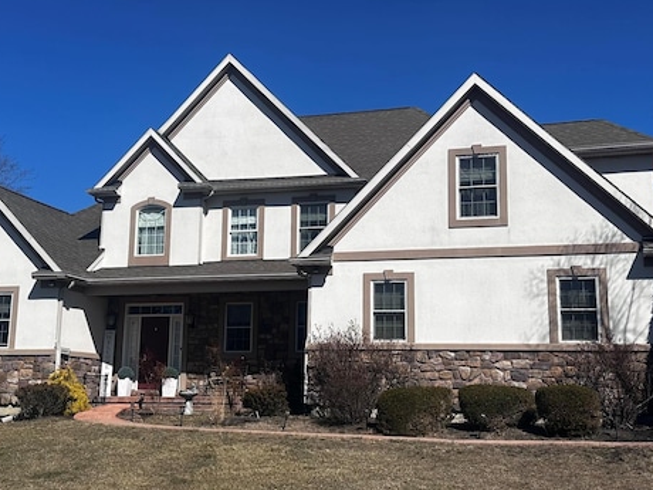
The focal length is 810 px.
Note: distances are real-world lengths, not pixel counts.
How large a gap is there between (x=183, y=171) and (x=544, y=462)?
521 inches

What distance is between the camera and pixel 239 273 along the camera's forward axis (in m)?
20.3

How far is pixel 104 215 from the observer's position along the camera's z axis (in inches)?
892

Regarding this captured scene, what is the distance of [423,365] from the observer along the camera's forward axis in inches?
693

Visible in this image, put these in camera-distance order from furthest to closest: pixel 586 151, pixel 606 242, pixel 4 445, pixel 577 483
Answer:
pixel 586 151 > pixel 606 242 > pixel 4 445 > pixel 577 483

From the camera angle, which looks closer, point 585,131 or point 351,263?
point 351,263

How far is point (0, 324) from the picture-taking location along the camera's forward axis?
21068 millimetres

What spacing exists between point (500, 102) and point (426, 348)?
5665 mm

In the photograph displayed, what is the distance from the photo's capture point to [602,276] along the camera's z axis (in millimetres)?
17100

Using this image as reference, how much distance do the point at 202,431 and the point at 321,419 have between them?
8.93 feet

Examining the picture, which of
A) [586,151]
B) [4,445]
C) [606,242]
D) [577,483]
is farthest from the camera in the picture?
[586,151]

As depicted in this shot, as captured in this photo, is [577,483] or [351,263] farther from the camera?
[351,263]

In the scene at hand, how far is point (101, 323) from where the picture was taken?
22.5m

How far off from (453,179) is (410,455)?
7.38m

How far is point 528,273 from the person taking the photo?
17.6 meters

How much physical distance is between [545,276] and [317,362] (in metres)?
5.23

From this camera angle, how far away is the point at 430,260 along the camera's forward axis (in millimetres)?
18114

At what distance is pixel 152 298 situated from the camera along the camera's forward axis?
880 inches

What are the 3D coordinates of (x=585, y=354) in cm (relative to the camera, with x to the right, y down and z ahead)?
(532, 225, 1683)

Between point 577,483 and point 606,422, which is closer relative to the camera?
point 577,483

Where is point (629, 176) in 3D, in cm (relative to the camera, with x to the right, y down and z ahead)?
(775, -175, 2101)

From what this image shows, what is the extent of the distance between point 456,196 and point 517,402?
16.3 ft

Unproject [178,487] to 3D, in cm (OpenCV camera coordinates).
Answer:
(-204, 334, 1104)
